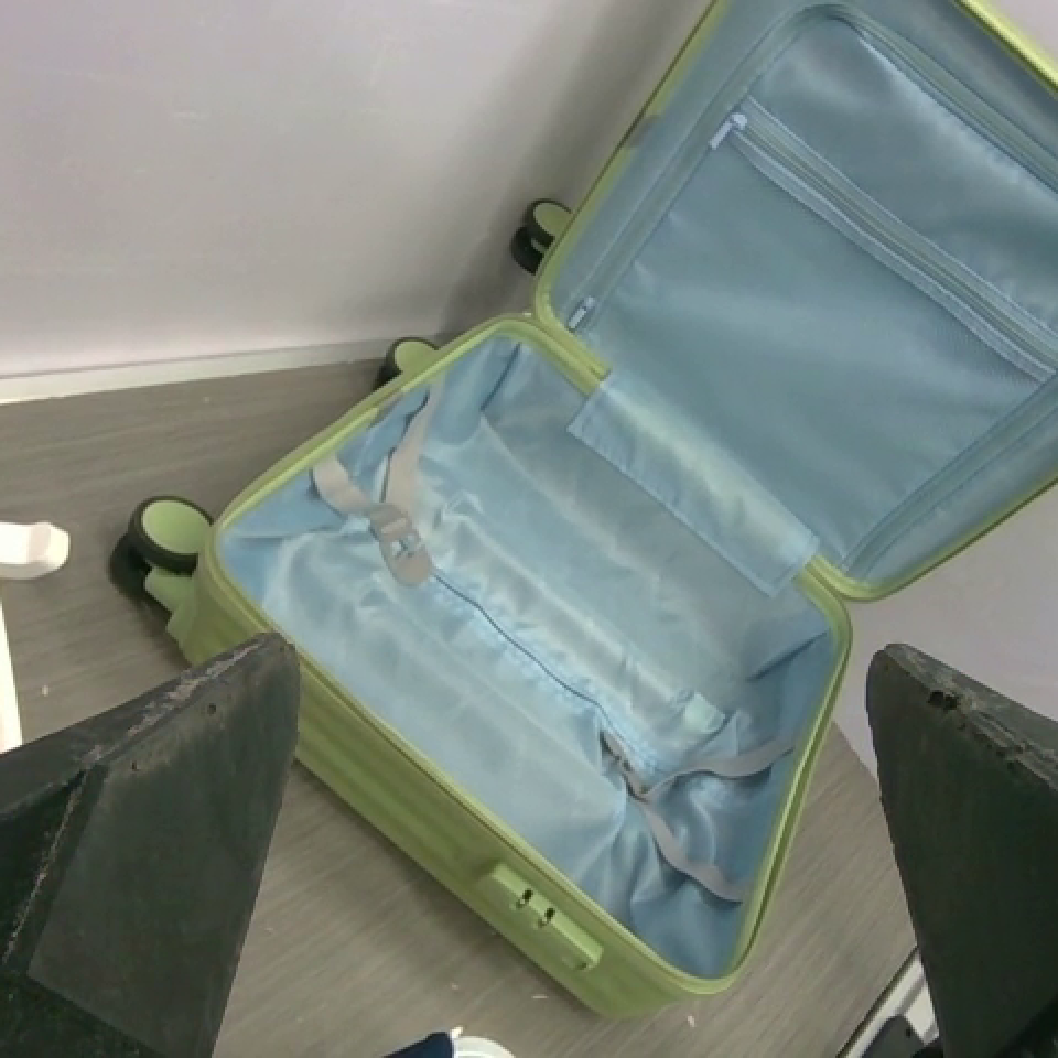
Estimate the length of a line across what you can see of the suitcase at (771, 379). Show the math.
Real size: about 62.6 cm
Edge pixels: (373, 823), (1051, 69)
Apparent size = sqrt((1051 - 373)^2 + (823 - 69)^2) = 1014 px
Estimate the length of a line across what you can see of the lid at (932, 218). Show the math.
Real size: about 37.4 cm
Edge pixels: (719, 449), (1056, 85)
Apparent size = sqrt((1056 - 719)^2 + (449 - 85)^2) = 496 px
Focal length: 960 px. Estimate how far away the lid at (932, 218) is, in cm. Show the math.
Depth = focal length * real size / apparent size = 960 * 37.4 / 496 = 72.4 cm
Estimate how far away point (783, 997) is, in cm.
72.9
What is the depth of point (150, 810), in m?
0.098
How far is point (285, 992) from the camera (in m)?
0.539
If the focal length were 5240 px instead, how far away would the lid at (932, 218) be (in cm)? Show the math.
Depth = focal length * real size / apparent size = 5240 * 37.4 / 496 = 395.1 cm
